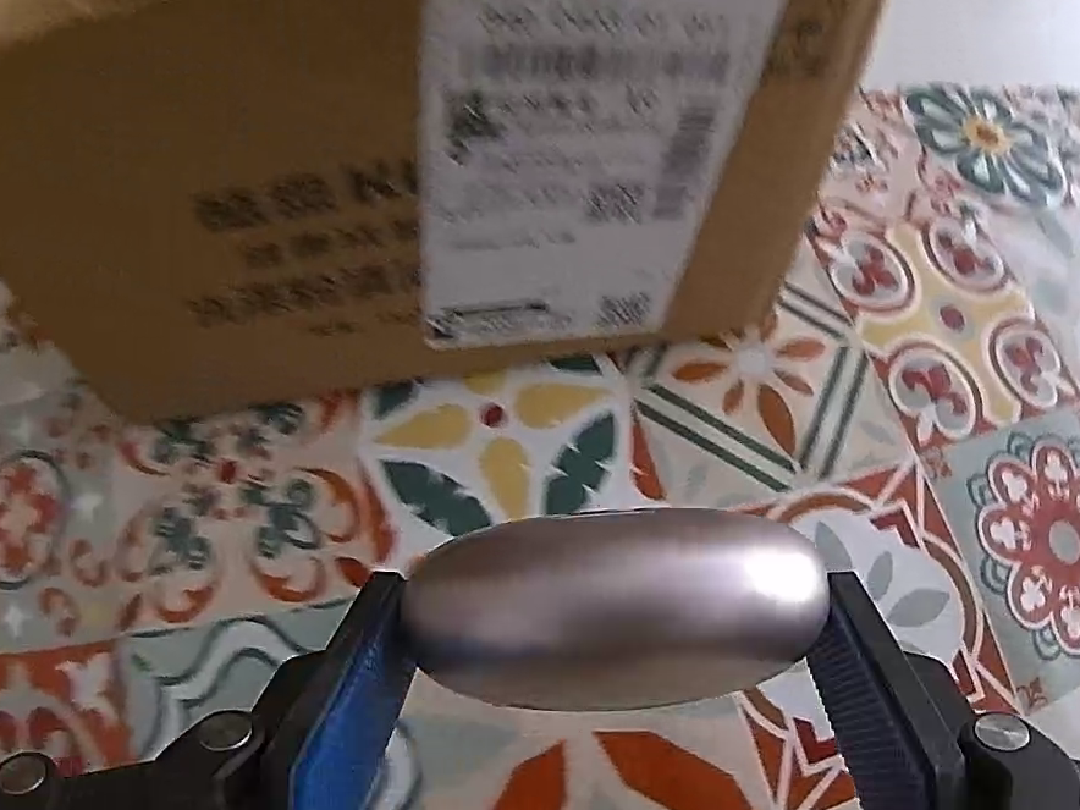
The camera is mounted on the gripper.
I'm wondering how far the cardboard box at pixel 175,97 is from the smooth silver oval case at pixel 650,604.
approx. 13.2 centimeters
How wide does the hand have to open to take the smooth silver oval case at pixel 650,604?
approx. 2.8 centimeters
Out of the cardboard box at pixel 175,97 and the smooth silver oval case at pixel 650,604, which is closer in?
the smooth silver oval case
